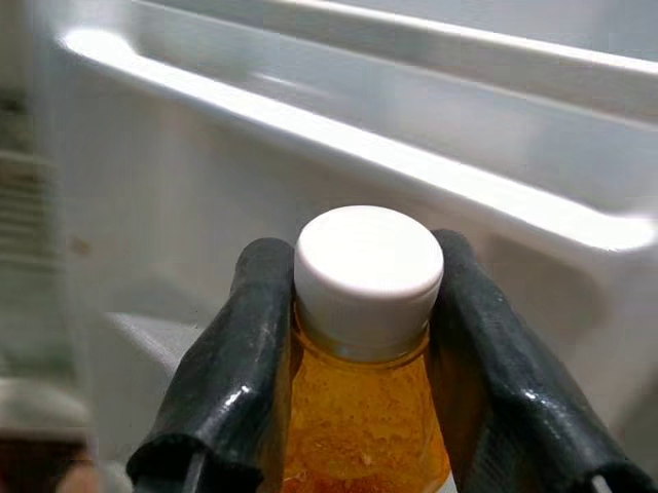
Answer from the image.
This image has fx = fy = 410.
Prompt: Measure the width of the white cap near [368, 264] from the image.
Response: Approximately 2.6 centimeters.

